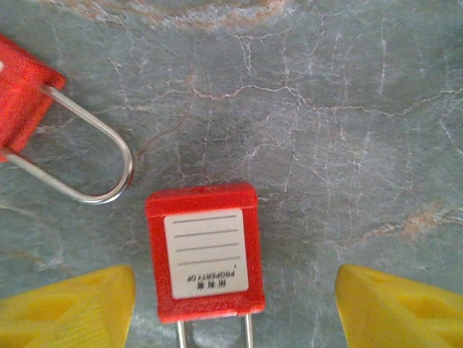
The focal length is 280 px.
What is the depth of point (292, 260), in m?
0.122
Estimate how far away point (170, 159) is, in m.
0.114
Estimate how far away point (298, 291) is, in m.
0.123
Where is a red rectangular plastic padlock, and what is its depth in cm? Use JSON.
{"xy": [205, 226], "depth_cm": 9.8}
